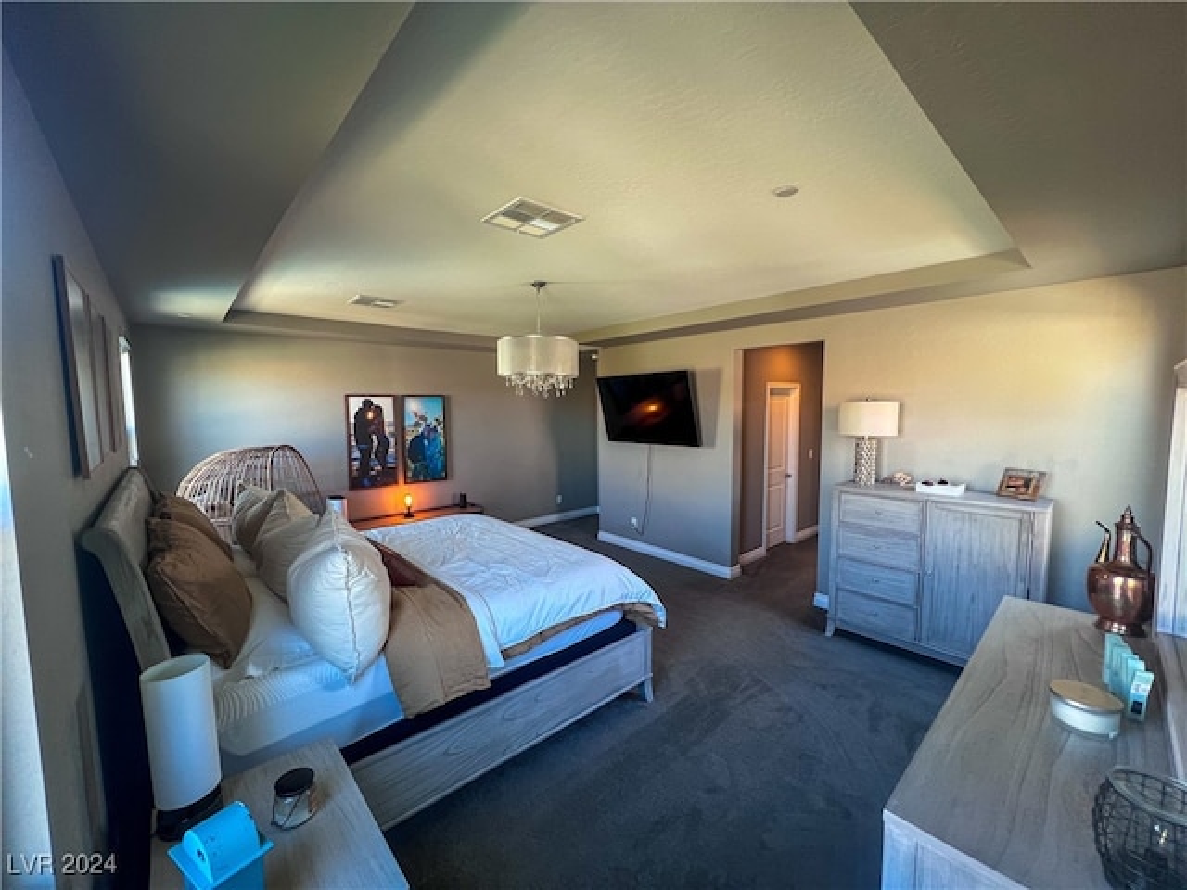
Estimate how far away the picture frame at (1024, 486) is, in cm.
303.5
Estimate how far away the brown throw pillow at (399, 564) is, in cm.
254.5
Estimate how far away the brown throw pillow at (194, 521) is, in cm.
235.2
